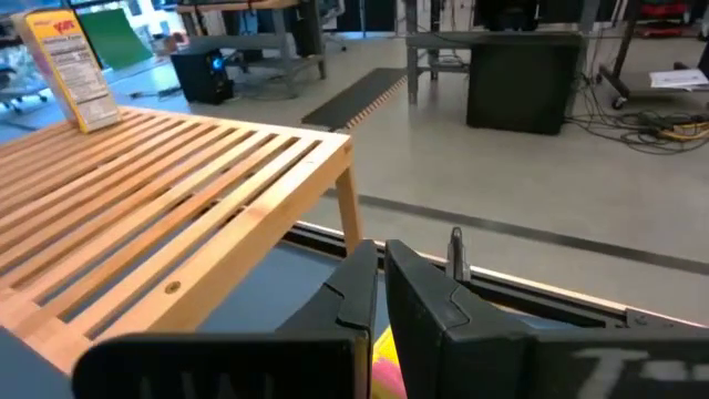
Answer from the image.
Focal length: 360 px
Question: Tell me how to nudge the arm so it's aiming right at the yellow box at x=48, y=28.
Answer: Left: 310 millimetres, up: 90 millimetres

Question: How far in front of the tool tip does the yellow box at x=48, y=28 sit along the approach axis, ignoring sideways offset?
Answer: About 295 millimetres

